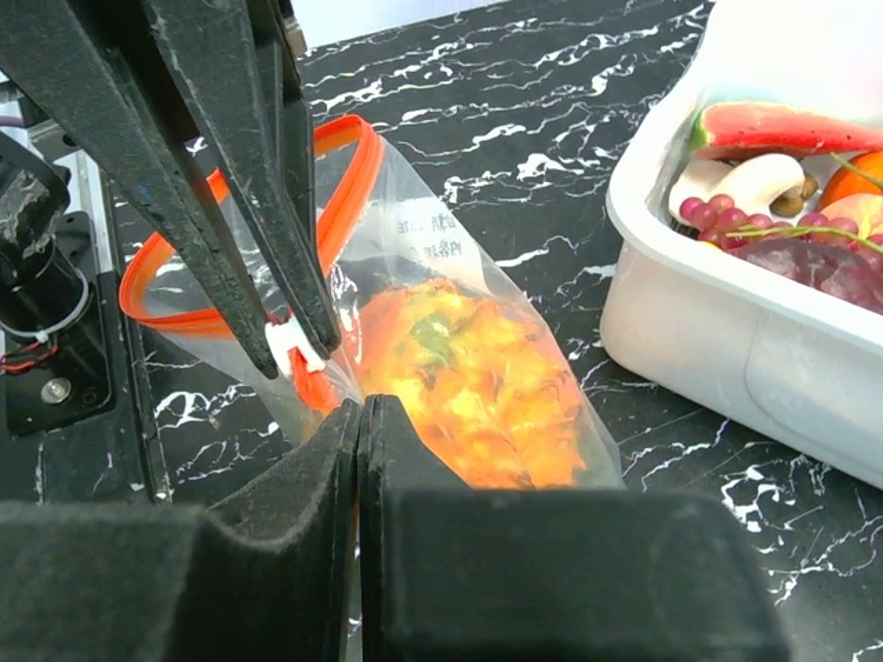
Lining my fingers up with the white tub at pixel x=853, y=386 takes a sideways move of 9.1 inches to the right.
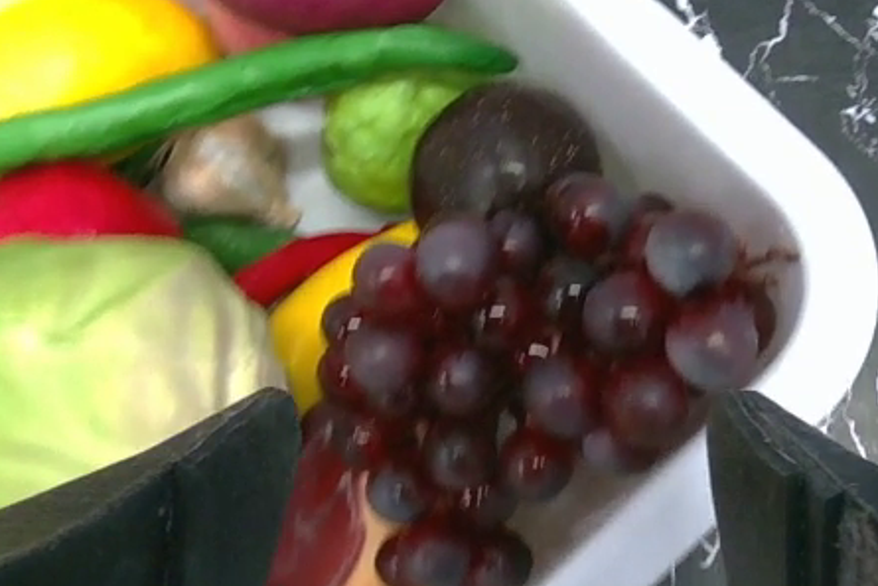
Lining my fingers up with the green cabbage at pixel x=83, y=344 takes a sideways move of 3.8 inches to the left.
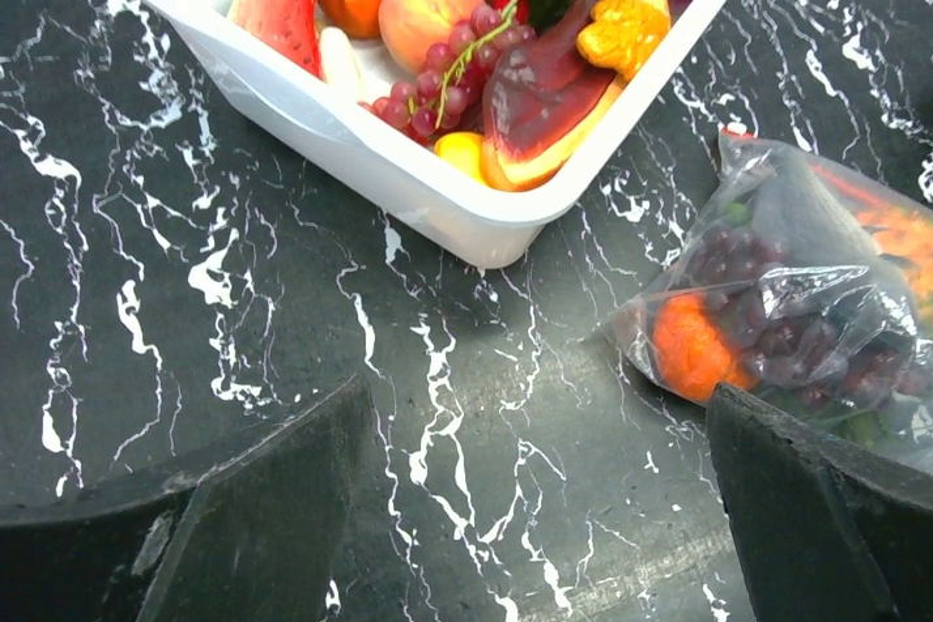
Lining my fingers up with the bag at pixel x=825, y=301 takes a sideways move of 6.4 inches to the right.
